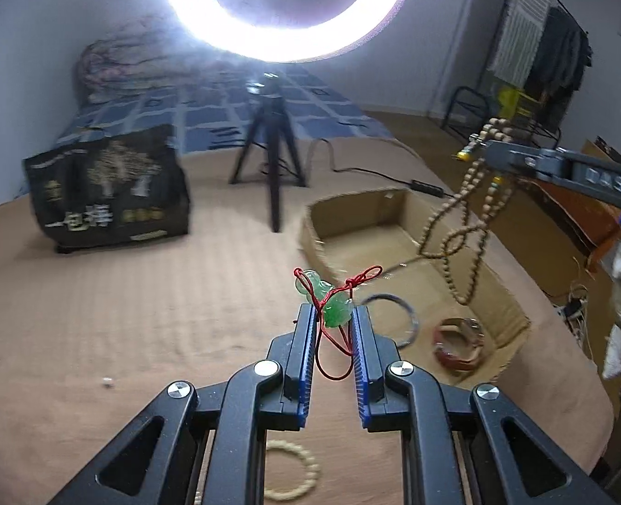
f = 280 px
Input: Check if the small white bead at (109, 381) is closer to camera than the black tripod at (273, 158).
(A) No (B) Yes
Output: (B)
